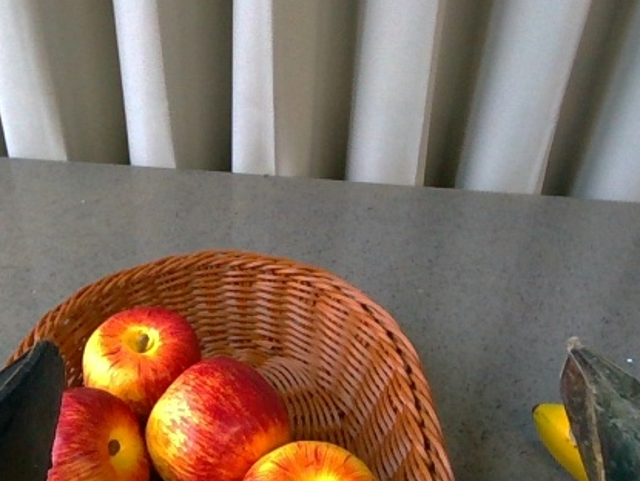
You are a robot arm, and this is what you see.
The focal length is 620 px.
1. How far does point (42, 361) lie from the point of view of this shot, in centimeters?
8.7 cm
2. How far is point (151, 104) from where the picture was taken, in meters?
0.643 m
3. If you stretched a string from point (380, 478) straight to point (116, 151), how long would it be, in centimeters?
54.2 cm
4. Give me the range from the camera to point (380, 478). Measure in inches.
13.0 in
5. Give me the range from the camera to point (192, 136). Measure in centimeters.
68.3 cm
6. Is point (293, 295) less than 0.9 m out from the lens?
yep
